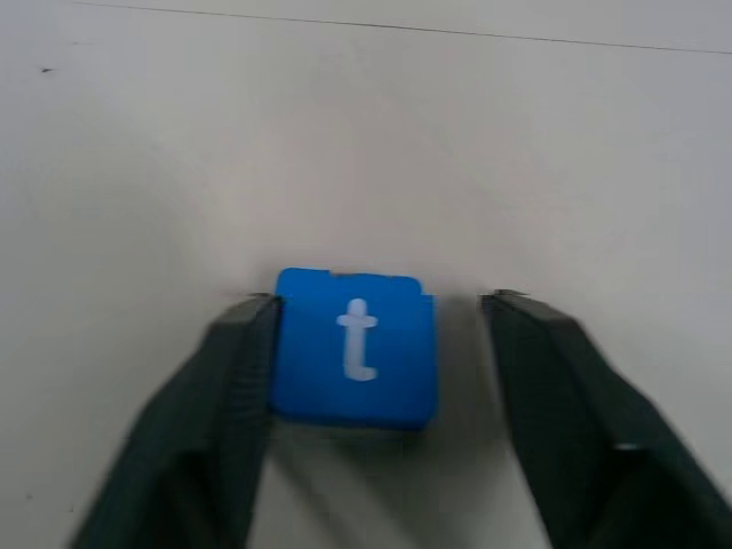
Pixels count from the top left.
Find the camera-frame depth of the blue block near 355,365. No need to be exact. 4 in
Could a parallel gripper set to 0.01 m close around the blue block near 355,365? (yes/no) no
